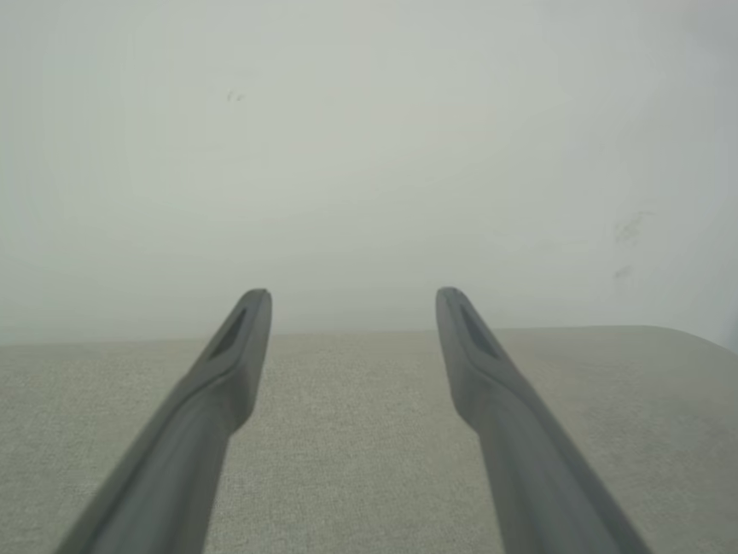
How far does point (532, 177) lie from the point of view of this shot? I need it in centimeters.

70.8cm.

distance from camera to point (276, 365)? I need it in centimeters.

42.0cm.

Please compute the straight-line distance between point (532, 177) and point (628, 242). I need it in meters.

0.282m.

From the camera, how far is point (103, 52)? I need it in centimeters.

48.8cm.

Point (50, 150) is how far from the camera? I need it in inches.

20.2in.

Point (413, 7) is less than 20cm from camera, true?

No.

